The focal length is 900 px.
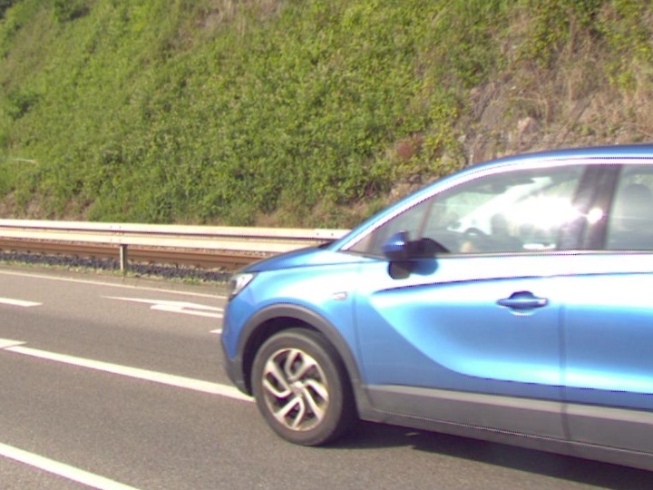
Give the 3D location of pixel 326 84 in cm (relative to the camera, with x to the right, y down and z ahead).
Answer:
(-2, -352, 2053)

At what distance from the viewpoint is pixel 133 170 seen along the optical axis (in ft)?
78.2

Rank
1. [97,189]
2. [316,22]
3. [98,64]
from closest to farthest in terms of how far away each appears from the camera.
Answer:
[316,22] → [97,189] → [98,64]

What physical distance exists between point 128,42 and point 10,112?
18.7 feet

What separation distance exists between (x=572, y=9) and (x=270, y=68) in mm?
8567

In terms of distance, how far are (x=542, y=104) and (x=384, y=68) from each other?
191 inches

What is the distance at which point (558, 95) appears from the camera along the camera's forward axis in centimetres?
1693

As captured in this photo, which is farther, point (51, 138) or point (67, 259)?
point (51, 138)

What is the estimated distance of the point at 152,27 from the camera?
31909mm

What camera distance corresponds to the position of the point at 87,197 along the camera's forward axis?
24655mm

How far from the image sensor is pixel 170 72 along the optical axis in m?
26.5

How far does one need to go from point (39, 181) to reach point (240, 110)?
835 cm

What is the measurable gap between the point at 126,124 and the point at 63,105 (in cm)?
906

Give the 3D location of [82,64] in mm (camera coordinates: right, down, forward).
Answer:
(-10033, -7200, 36019)

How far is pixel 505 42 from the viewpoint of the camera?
712 inches

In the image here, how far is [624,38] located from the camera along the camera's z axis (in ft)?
54.5

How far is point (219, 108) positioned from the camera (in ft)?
75.0

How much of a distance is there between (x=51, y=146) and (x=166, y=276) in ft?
61.9

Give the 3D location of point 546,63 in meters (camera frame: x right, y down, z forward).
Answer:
(3.93, -3.24, 17.20)

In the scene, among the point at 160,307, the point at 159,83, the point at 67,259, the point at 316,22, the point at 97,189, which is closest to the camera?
the point at 160,307

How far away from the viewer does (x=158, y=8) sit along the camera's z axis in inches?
1270

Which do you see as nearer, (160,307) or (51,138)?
(160,307)
